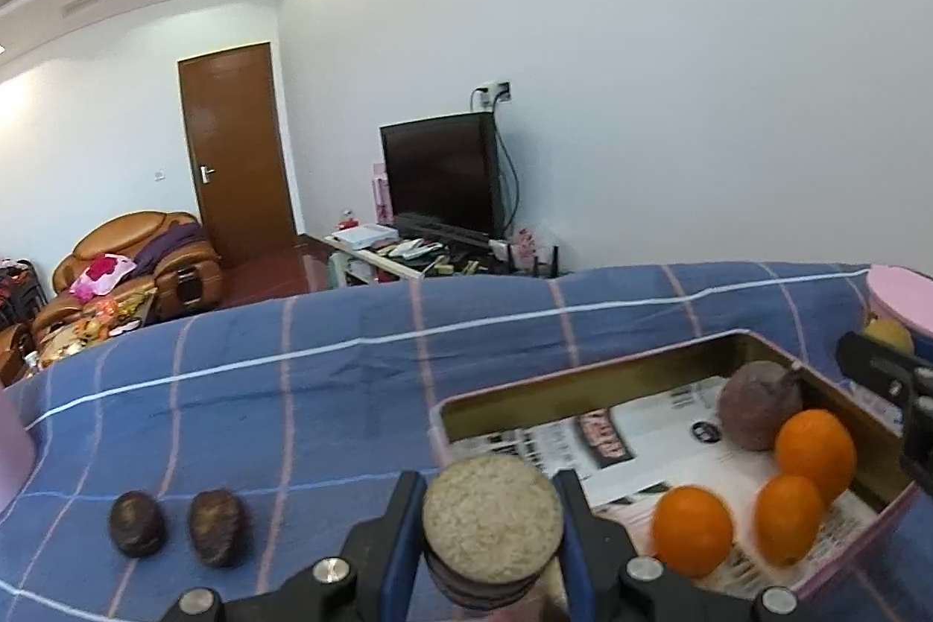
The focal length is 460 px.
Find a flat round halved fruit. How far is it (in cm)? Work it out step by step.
Pixel: (493, 523)
Edge pixels: (425, 539), (562, 522)
Span in pixels = √((562 - 425)² + (539 - 522)²) = 138 px
True span ≈ 3.0 cm
Depth = focal length × true span / span in pixels = 460 × 3.0 / 138 = 10.0 cm
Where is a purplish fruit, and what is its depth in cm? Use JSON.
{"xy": [758, 404], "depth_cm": 20.3}
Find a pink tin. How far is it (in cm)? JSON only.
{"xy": [650, 374], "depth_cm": 24.7}
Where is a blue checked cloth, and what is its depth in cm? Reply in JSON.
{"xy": [240, 381], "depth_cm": 26.5}
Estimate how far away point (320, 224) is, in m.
3.495
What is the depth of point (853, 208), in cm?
68.4
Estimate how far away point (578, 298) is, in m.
0.286
